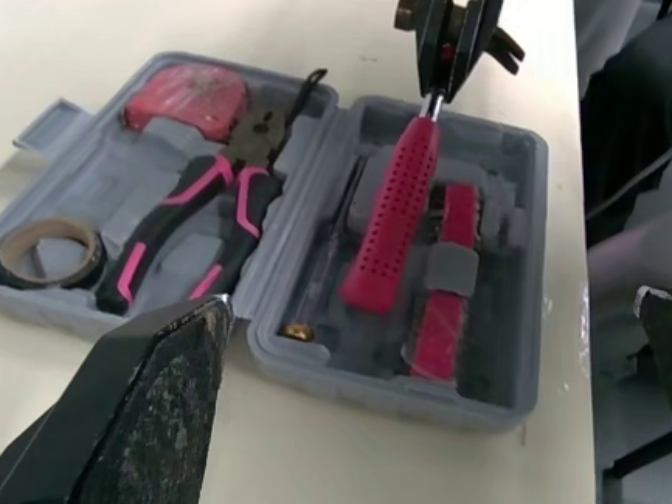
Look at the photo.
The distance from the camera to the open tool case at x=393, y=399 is 24cm.
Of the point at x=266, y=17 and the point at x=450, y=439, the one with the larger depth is the point at x=266, y=17.
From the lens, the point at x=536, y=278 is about 27cm away.
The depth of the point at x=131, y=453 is 7cm.
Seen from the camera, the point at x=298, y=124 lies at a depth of 34cm.
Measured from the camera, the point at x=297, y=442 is 23cm away.
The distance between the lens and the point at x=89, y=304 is 26cm.
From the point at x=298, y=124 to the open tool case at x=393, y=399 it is 17cm.
